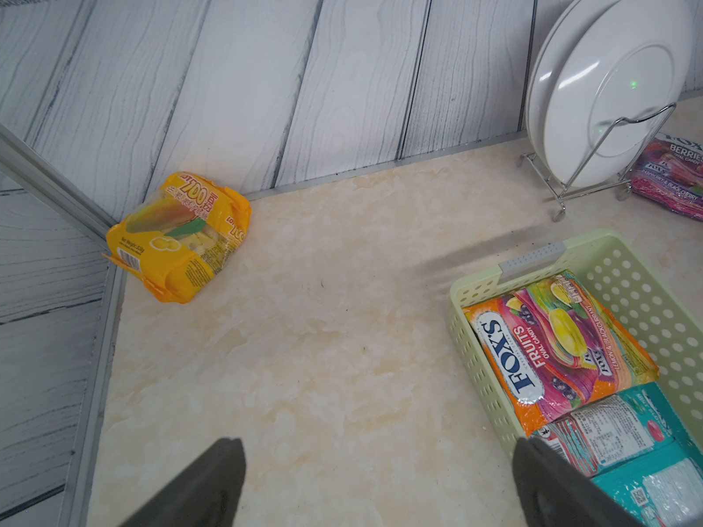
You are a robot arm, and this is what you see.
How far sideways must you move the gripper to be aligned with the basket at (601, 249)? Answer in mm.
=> 269 mm right
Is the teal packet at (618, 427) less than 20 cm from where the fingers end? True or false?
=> False
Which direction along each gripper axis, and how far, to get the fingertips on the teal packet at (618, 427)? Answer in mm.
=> 243 mm right, 161 mm down, 133 mm forward
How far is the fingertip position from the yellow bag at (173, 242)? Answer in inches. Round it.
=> 16 in
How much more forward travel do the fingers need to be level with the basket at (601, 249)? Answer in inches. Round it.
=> 10 in
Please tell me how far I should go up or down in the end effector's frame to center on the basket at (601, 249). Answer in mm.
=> 37 mm down
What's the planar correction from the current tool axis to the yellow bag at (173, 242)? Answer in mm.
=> 260 mm left, 47 mm down
